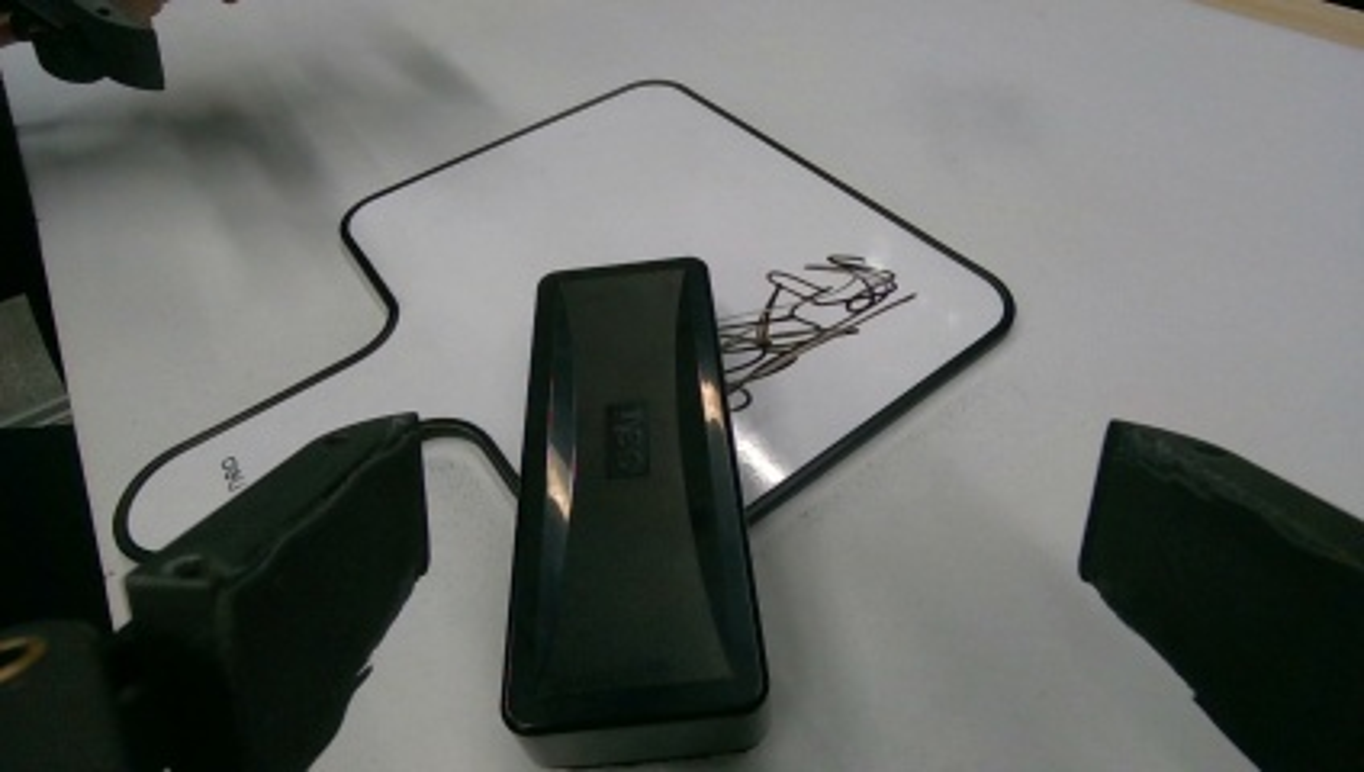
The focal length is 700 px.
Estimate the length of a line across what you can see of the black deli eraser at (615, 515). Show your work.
True size ≈ 4.7 cm
Edge pixels: (520, 526), (738, 501)
Apparent size = sqrt((738 - 520)^2 + (526 - 501)^2) = 219 px
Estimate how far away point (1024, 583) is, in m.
0.17
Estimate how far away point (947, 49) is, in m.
0.33
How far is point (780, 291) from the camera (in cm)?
23.1
